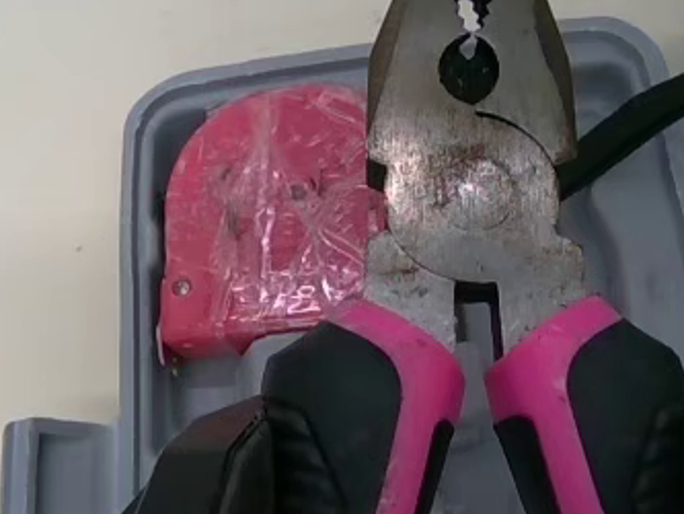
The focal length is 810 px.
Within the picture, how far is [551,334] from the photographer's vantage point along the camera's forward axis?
0.282 ft

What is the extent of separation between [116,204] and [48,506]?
0.081 metres

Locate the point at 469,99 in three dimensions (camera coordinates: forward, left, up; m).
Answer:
(0.115, -0.018, 0.022)

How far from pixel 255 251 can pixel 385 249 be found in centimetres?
7.5

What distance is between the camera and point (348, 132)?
0.582 feet

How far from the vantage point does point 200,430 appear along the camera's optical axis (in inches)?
3.39

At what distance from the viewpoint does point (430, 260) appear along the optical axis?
94mm

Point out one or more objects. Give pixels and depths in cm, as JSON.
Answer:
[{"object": "pink tape measure", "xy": [257, 216], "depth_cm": 17.3}, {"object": "pliers", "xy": [471, 153], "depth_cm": 11.2}]

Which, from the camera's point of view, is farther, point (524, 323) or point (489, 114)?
point (489, 114)

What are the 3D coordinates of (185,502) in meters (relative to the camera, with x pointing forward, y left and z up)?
(0.072, 0.014, -0.022)

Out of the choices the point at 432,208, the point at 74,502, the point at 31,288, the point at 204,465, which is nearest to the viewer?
the point at 204,465

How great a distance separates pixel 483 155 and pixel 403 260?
0.024 metres

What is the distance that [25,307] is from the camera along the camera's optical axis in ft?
0.641

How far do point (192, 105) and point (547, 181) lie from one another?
4.33 inches

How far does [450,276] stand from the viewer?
0.302 feet

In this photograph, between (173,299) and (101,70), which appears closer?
(173,299)

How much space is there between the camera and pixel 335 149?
0.176 m

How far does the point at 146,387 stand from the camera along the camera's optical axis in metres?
0.167
